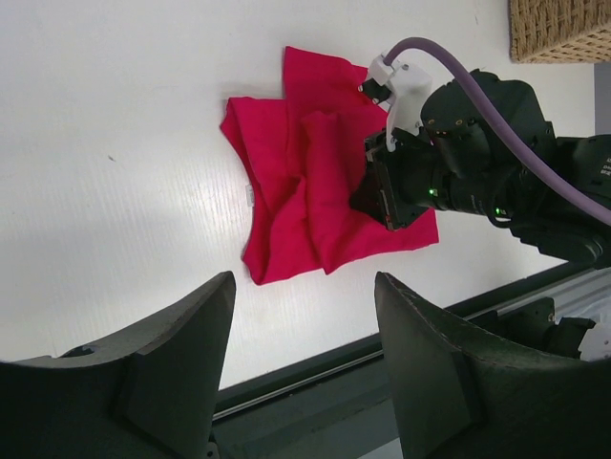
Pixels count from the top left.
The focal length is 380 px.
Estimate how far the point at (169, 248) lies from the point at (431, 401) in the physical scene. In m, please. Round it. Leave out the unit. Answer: 0.35
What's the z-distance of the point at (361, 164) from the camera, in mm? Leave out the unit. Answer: 451
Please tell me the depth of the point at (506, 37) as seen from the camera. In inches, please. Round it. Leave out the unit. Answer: 22
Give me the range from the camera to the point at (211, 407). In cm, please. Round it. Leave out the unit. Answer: 11
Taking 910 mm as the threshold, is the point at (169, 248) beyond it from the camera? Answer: No
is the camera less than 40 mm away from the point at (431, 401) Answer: No
